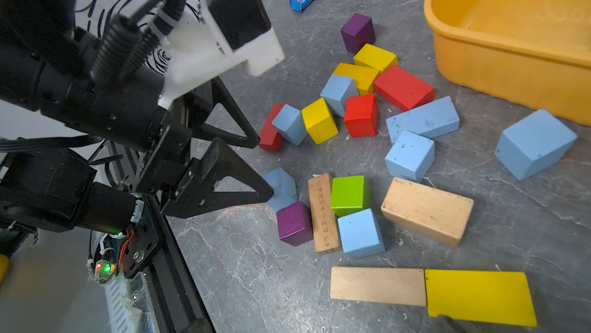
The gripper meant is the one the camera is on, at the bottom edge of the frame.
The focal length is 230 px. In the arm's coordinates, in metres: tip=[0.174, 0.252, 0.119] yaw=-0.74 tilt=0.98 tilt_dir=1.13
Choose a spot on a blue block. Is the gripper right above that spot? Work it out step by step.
Blue block: pixel (433, 120)
Spot straight below the gripper: (378, 324)
Offset right in the picture ≈ 0.070 m
Offset up in the picture ≈ 0.157 m
Picture right, in the arm's axes = (cos(yaw), sin(yaw)) = (cos(-0.74), sin(-0.74)) = (0.738, -0.674)
Picture up, in the arm's axes = (-sin(yaw), cos(yaw)) = (0.674, 0.738)
Move = offset right * picture right + offset up * picture up = 0.070 * (0.738, -0.674) + 0.157 * (0.674, 0.738) = (0.157, 0.069) m
Goal = tip + move = (0.174, 0.252) + (0.157, 0.069) = (0.331, 0.321) m
Length of the move = sqrt(0.157^2 + 0.069^2) = 0.171 m
Lined up (within 0.02 m)? 0.171 >= 0.02, so no
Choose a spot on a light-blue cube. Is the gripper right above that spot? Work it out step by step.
Light-blue cube: pixel (534, 142)
Spot straight below the gripper: (378, 324)
Offset right in the picture ≈ 0.126 m
Offset up in the picture ≈ 0.107 m
Picture right, in the arm's axes = (cos(yaw), sin(yaw)) = (cos(-0.74), sin(-0.74)) = (0.738, -0.674)
Picture up, in the arm's axes = (-sin(yaw), cos(yaw)) = (0.674, 0.738)
Move = offset right * picture right + offset up * picture up = 0.126 * (0.738, -0.674) + 0.107 * (0.674, 0.738) = (0.165, -0.006) m
Goal = tip + move = (0.174, 0.252) + (0.165, -0.006) = (0.339, 0.246) m
Length of the move = sqrt(0.165^2 + (-0.006)^2) = 0.165 m
Lined up (within 0.02 m)? 0.165 >= 0.02, so no
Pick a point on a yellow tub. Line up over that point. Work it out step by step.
Yellow tub: pixel (516, 49)
Spot straight below the gripper: (378, 324)
Offset right in the picture ≈ 0.121 m
Offset up in the picture ≈ 0.154 m
Picture right, in the arm's axes = (cos(yaw), sin(yaw)) = (cos(-0.74), sin(-0.74)) = (0.738, -0.674)
Picture up, in the arm's axes = (-sin(yaw), cos(yaw)) = (0.674, 0.738)
Move = offset right * picture right + offset up * picture up = 0.121 * (0.738, -0.674) + 0.154 * (0.674, 0.738) = (0.193, 0.032) m
Goal = tip + move = (0.174, 0.252) + (0.193, 0.032) = (0.367, 0.284) m
Length of the move = sqrt(0.193^2 + 0.032^2) = 0.196 m
Lined up before the move (within 0.02 m)? 0.196 >= 0.02, so no
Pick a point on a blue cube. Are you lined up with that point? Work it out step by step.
Blue cube: pixel (279, 180)
Spot straight below the gripper: (378, 324)
Offset right in the picture ≈ -0.085 m
Offset up in the picture ≈ 0.124 m
Picture right, in the arm's axes = (cos(yaw), sin(yaw)) = (cos(-0.74), sin(-0.74)) = (0.738, -0.674)
Picture up, in the arm's axes = (-sin(yaw), cos(yaw)) = (0.674, 0.738)
Move = offset right * picture right + offset up * picture up = -0.085 * (0.738, -0.674) + 0.124 * (0.674, 0.738) = (0.021, 0.149) m
Goal = tip + move = (0.174, 0.252) + (0.021, 0.149) = (0.195, 0.401) m
Length of the move = sqrt(0.021^2 + 0.149^2) = 0.150 m
Lined up (within 0.02 m)? 0.150 >= 0.02, so no
